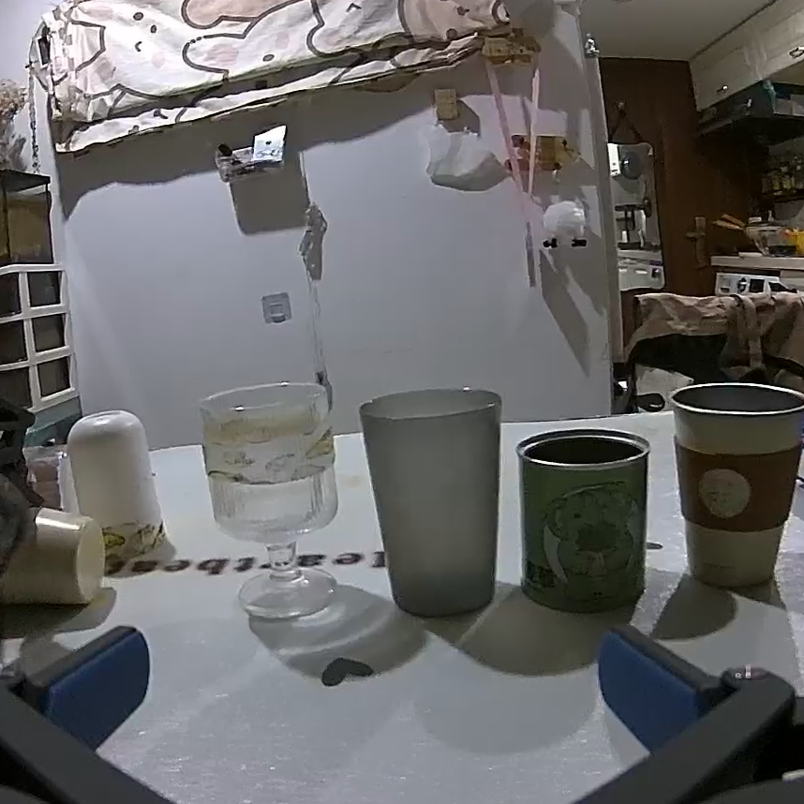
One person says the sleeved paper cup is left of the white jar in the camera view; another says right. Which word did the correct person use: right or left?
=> right
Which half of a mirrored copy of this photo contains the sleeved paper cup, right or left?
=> left
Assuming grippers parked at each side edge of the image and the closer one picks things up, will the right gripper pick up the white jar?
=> no
